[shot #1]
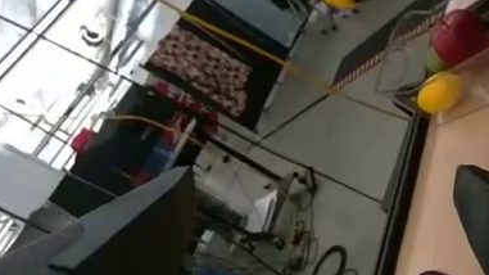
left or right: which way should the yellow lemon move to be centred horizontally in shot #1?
left
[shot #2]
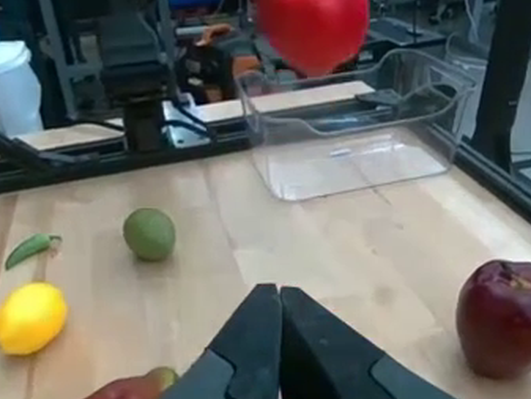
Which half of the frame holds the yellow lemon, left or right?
left
